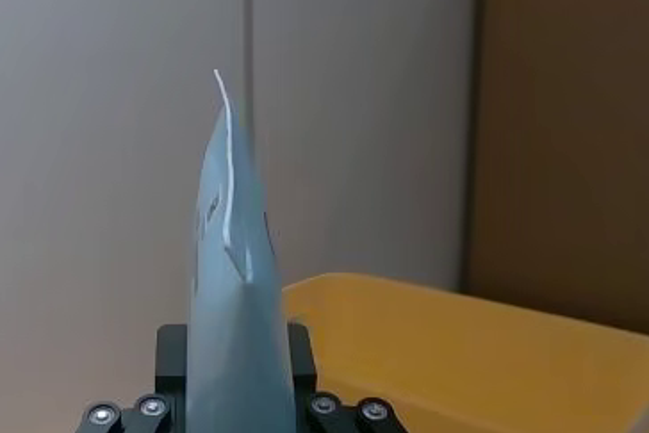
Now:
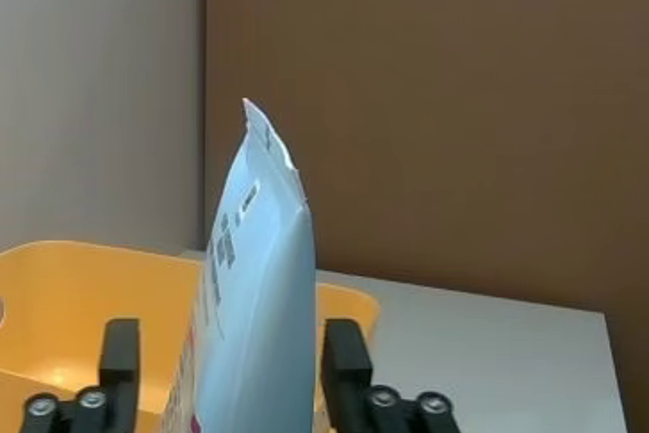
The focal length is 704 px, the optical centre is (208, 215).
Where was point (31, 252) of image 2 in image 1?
[325, 282]
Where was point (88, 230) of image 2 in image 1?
[365, 268]
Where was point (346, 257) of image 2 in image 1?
[624, 312]
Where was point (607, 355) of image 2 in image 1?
out of view
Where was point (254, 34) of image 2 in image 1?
[529, 88]
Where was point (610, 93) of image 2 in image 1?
out of view
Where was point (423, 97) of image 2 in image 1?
out of view
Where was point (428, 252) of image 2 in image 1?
out of view
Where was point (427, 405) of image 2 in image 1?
on the gripper
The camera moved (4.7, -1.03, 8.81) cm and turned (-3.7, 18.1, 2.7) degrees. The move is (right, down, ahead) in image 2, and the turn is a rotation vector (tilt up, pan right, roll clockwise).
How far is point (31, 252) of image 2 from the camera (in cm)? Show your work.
Same point in image 1: (325, 282)
Lens distortion: small
With the camera's turn undone = (325, 282) rotated by (3.7, -18.1, -2.7) degrees = (103, 236)
Shift in x = 103 - 31 = 72 px
Pixels from centre = 103 - 208 = -105 px
Depth = (focal length * move right - pixels from centre * move ahead) / shift = (704 * 4.7 - (-105) * 8.81) / 72 = (3308.8 - (-925.05)) / 72 = 4233.85 / 72 = 58.8 cm
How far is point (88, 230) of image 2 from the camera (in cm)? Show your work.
Same point in image 1: (365, 268)
Lens distortion: small
With the camera's turn undone = (365, 268) rotated by (3.7, -18.1, -2.7) degrees = (141, 219)
Shift in x = 141 - 88 = 53 px
Pixels from centre = 141 - 208 = -67 px
Depth = (focal length * move right - pixels from centre * move ahead) / shift = (704 * 4.7 - (-67) * 8.81) / 53 = (3308.8 - (-590.27)) / 53 = 3899.07 / 53 = 73.6 cm
